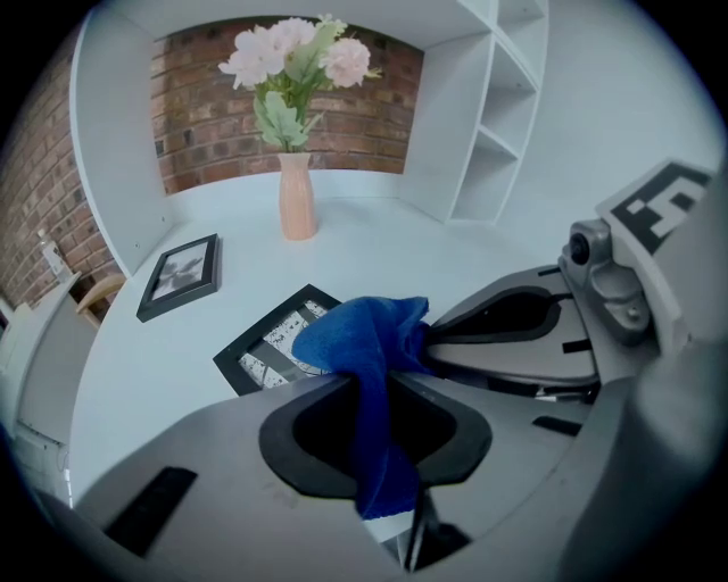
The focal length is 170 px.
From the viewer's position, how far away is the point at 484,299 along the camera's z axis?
106 millimetres

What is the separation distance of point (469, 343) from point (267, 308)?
0.583 feet

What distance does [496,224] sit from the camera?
0.526 m

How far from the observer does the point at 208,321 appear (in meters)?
0.138

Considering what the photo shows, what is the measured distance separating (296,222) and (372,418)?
26.5cm

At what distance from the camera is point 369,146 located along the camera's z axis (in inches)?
18.19

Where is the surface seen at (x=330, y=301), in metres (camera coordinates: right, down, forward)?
(-0.036, 0.011, 0.162)

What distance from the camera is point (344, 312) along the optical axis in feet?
0.383

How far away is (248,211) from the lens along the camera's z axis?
13.62 inches

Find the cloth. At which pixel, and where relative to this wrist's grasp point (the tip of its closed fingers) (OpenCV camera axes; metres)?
(367,340), offset (-0.008, -0.023, -0.008)

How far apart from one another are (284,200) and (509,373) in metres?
0.300

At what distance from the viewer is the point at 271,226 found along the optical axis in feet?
0.966

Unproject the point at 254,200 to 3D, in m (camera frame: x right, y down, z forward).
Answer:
(-0.295, -0.234, 0.371)

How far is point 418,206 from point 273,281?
46.1cm

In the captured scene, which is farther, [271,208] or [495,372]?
[271,208]

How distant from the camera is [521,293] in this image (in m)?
0.090

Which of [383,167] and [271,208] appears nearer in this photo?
[271,208]

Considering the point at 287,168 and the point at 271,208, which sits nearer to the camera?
the point at 287,168
